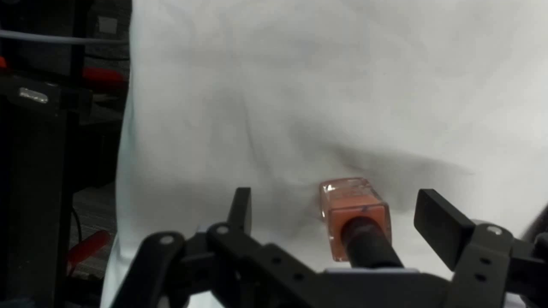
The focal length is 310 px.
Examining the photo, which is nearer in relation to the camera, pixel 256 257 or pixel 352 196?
pixel 256 257

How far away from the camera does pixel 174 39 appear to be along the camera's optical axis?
168mm

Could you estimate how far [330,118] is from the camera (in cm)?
17.2

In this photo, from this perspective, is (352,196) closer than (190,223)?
Yes

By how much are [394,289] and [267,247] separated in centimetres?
3.8

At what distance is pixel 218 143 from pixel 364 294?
0.386 ft

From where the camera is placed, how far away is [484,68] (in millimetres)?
161

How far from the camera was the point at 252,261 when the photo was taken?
91mm

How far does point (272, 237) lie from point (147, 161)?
0.086 m

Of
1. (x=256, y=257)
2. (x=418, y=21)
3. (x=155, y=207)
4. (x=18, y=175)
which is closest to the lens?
(x=256, y=257)

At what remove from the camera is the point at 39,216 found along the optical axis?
25.7 cm

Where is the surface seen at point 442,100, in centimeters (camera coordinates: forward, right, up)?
(16.6, 8.8, 2.9)

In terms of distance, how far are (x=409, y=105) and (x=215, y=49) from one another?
10.8 cm

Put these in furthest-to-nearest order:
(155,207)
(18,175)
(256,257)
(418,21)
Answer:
(18,175), (155,207), (418,21), (256,257)

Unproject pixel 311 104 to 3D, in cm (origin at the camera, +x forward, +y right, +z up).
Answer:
(17.1, 1.9, 2.8)

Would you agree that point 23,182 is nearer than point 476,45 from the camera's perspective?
No

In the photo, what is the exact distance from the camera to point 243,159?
0.590ft

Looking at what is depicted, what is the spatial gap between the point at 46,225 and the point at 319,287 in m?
0.270

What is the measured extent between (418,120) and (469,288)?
10.8 cm

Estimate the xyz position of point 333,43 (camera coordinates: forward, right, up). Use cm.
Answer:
(16.3, 3.0, 5.9)

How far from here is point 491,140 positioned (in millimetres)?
168

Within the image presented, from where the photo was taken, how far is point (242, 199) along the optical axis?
14.3cm

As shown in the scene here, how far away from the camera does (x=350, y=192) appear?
165 millimetres
